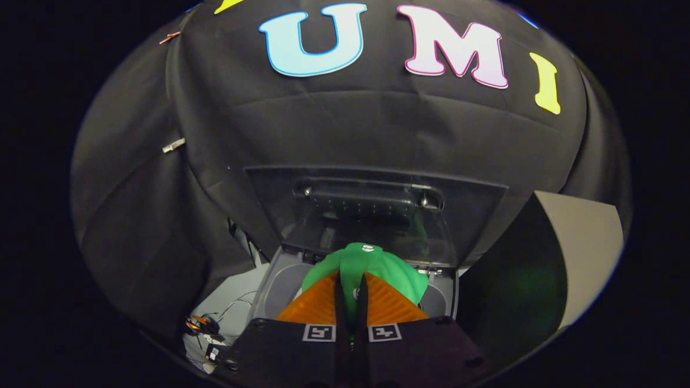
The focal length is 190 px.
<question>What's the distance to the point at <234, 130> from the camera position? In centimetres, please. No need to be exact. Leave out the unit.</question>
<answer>59</answer>
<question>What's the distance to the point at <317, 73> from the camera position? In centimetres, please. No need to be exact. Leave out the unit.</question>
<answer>44</answer>
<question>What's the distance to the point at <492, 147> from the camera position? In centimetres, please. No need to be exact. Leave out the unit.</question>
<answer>49</answer>
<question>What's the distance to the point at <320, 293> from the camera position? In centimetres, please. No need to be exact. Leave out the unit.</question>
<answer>11</answer>
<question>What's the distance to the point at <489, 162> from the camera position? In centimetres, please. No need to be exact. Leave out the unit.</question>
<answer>53</answer>
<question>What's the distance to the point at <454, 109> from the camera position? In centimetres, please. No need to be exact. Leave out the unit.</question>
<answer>45</answer>
